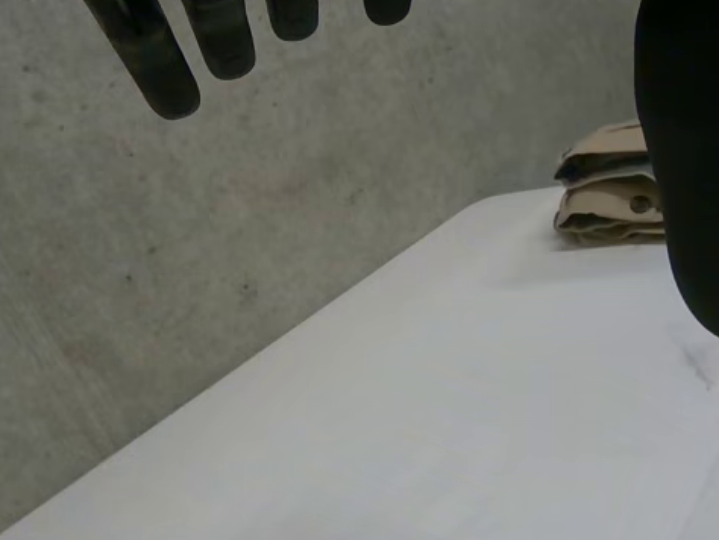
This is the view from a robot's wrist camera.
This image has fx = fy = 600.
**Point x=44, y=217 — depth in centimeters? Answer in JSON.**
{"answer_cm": 60.8}

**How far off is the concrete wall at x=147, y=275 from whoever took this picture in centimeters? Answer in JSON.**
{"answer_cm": 66.7}

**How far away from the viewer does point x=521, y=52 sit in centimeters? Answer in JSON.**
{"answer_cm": 107.0}

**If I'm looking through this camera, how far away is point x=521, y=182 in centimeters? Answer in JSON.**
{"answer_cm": 106.2}

